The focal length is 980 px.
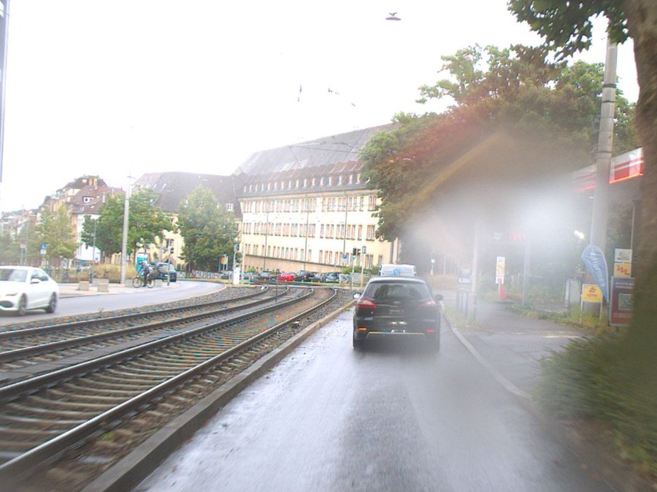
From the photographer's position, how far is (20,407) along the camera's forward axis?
10.9m

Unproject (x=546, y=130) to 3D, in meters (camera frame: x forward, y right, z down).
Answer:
(55.04, 12.31, -6.25)

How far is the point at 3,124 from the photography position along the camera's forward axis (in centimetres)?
5116

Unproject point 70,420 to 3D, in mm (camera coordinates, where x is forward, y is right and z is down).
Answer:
(10239, -2633, 1709)

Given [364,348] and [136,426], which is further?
[364,348]

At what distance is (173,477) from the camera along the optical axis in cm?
729

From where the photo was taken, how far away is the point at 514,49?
1704 centimetres

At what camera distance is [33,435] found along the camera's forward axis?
9.44 meters

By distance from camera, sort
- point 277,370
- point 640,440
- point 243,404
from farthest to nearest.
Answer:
1. point 277,370
2. point 243,404
3. point 640,440

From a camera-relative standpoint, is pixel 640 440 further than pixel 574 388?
No

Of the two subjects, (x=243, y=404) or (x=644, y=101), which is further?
(x=243, y=404)

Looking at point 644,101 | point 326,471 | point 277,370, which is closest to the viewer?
point 326,471

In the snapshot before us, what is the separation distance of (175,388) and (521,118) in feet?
159

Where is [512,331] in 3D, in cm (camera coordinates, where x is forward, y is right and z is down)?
(2537, 481, 214)

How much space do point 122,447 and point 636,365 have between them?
175 inches

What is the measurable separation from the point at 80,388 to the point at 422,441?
5.54 metres

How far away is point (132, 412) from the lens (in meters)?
10.4

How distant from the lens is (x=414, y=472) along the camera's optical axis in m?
7.39

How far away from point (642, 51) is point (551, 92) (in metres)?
52.7

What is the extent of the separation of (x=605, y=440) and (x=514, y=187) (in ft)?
117

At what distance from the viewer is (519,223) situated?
141 feet

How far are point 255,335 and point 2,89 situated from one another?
3103cm

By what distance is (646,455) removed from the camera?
23.3 feet
